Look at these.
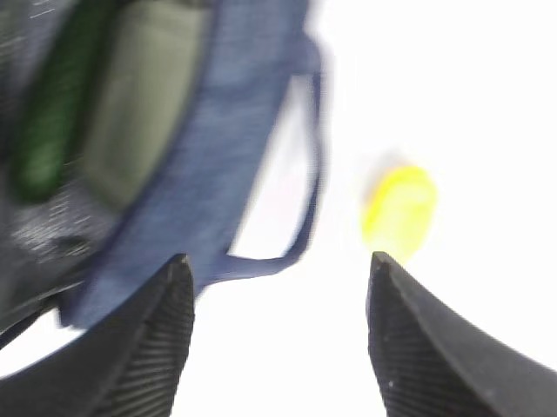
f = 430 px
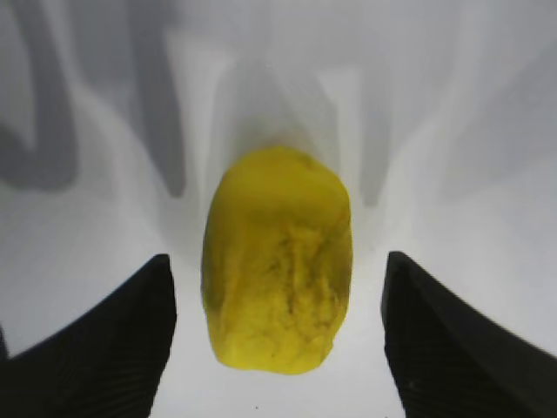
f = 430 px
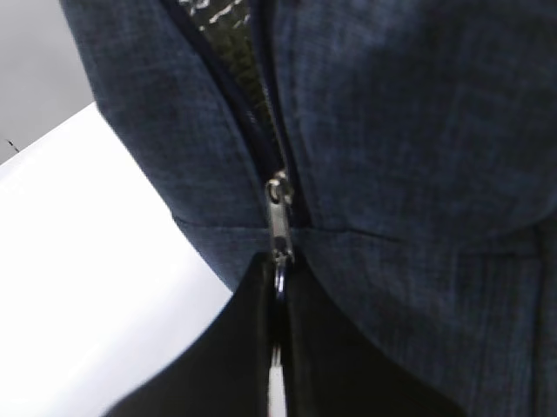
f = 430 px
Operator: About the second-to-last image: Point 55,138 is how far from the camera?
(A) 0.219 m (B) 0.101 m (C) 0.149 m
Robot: C
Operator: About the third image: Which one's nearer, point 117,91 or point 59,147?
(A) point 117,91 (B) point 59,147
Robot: A
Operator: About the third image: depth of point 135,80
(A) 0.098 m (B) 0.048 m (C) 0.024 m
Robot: A
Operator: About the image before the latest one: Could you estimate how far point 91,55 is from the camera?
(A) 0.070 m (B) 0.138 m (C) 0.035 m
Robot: B
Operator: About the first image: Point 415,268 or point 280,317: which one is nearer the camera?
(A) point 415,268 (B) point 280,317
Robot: A
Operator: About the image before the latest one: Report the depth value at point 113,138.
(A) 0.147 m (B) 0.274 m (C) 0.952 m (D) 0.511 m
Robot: A
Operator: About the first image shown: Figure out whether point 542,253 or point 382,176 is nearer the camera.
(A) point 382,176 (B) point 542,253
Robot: B
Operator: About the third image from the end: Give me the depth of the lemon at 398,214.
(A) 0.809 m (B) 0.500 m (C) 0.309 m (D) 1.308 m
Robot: C
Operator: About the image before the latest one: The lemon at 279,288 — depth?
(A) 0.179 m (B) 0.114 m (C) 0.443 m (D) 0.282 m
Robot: B
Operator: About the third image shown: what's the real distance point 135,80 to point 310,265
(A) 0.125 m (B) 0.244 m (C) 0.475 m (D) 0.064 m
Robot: D
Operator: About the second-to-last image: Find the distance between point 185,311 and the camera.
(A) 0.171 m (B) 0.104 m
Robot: A
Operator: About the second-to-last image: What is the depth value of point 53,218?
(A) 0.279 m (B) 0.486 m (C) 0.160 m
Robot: C
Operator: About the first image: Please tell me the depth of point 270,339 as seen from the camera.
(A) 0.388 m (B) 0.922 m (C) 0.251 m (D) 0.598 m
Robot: A
